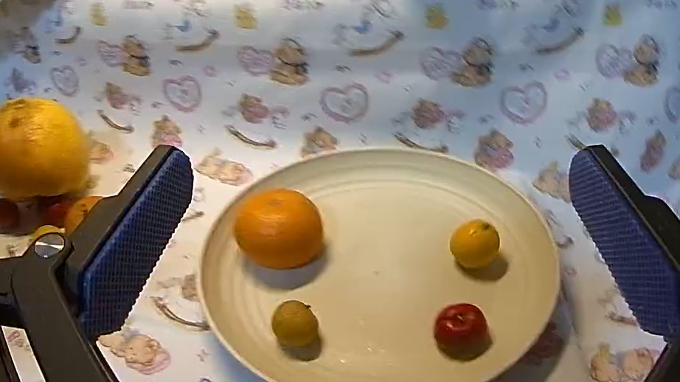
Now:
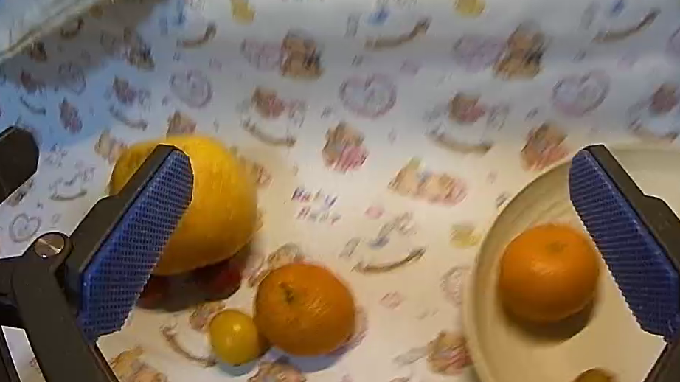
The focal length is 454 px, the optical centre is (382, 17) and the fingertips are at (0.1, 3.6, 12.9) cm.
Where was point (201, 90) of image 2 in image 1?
[71, 82]
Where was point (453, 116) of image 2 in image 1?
[244, 116]
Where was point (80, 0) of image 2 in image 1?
out of view
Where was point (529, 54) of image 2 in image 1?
[296, 64]
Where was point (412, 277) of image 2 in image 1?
[188, 230]
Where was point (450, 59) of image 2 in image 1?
[238, 65]
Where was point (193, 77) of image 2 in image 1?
[66, 71]
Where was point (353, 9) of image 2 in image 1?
[168, 19]
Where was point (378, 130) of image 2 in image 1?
[191, 123]
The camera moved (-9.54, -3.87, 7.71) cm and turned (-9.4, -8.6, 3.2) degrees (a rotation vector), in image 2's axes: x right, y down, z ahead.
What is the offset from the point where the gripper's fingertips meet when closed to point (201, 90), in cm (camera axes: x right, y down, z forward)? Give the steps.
Same point in image 1: (71, 82)
Lens distortion: too large to triangulate
Estimated depth: about 30.4 cm
Right of the camera: about -13.0 cm
Down from the camera: about 5.2 cm
From the fingertips = (right, down, depth) - fingertips = (-13.0, 5.2, 30.4) - (0.1, 3.6, 12.9) = (-13.1, 1.6, 17.5) cm
Between the fingers? no
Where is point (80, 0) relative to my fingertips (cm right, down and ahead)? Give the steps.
Same point in image 1: out of view, so can't triangulate
Estimated depth: about 23.7 cm
Right of the camera: about -18.9 cm
Down from the camera: about -1.1 cm
From the fingertips = (right, down, depth) - fingertips = (-18.9, -1.1, 23.7) - (0.1, 3.6, 12.9) = (-19.0, -4.7, 10.8) cm
Between the fingers? no
